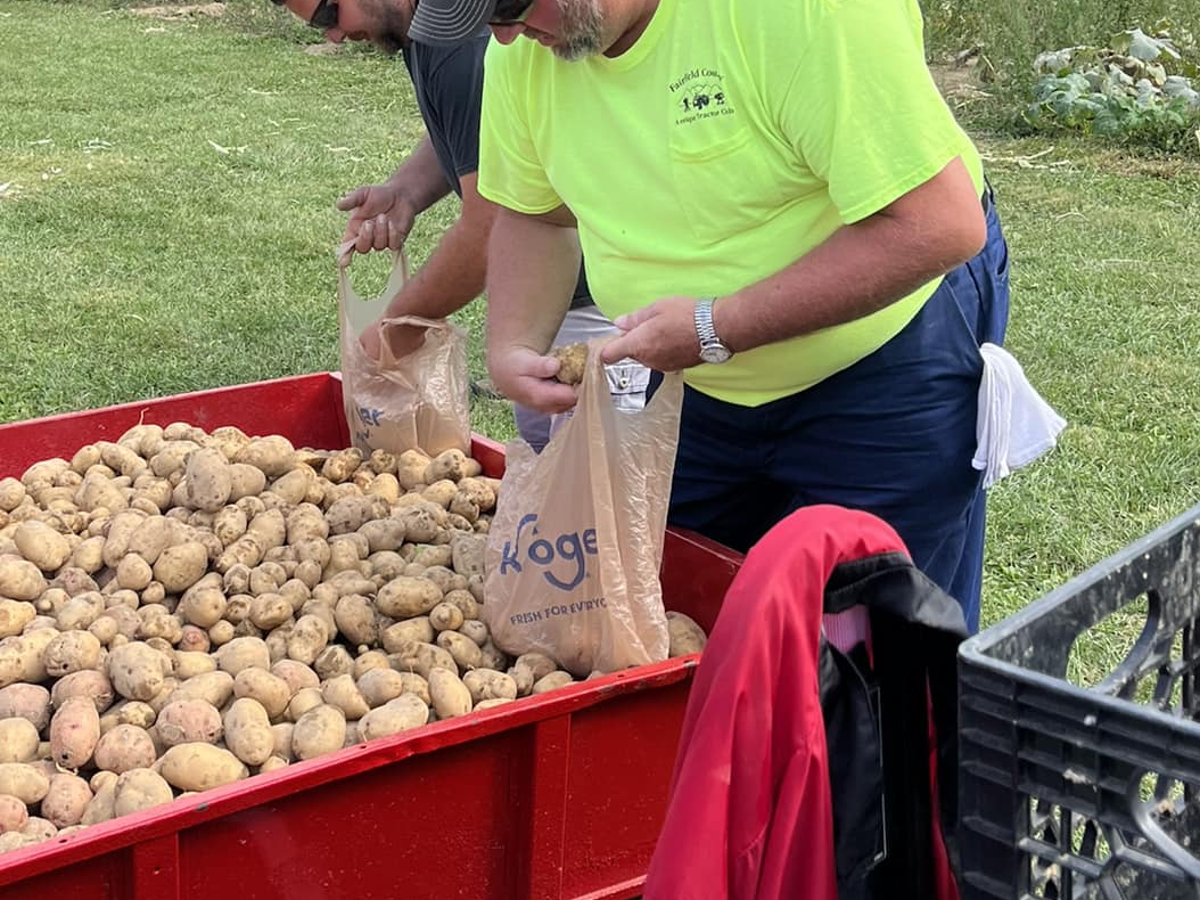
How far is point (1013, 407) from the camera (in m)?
2.61
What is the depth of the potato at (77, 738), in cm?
254.9
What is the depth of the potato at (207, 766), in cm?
240.2
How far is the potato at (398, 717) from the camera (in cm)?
248.6
